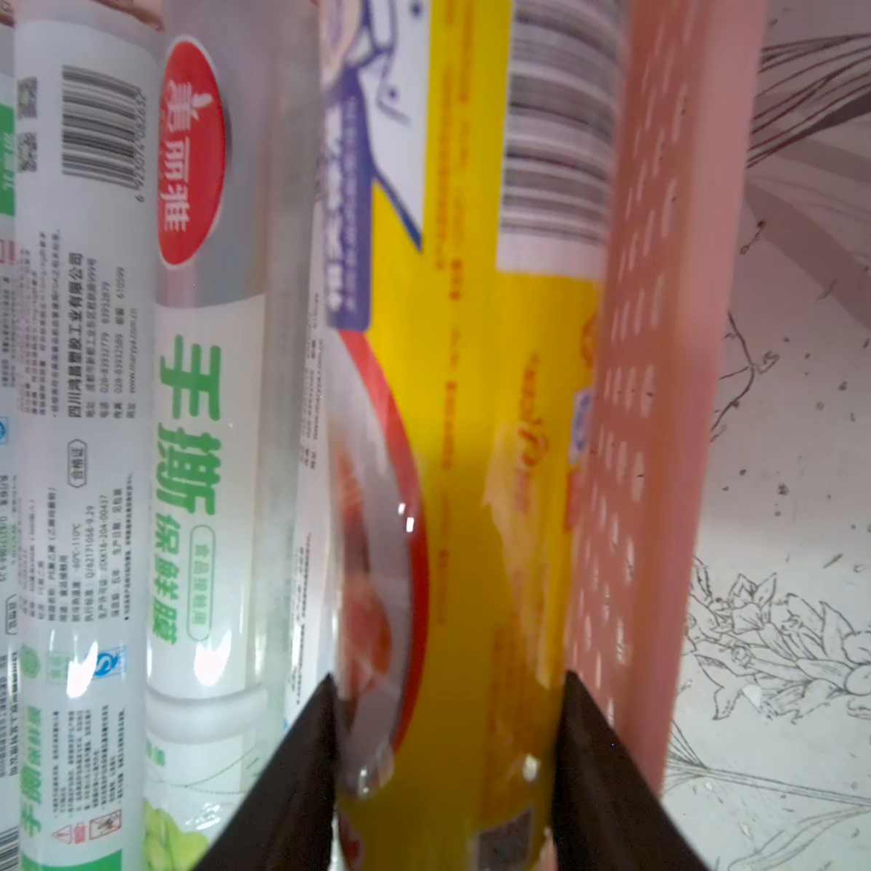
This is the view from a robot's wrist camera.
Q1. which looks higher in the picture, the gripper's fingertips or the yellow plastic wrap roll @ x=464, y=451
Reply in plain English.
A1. In the picture, the yellow plastic wrap roll @ x=464, y=451 appears higher than the gripper's fingertips.

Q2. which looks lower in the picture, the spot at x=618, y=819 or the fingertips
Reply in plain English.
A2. The spot at x=618, y=819 is lower in the picture.

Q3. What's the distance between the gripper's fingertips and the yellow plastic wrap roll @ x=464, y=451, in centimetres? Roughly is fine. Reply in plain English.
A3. Distance is 6cm.

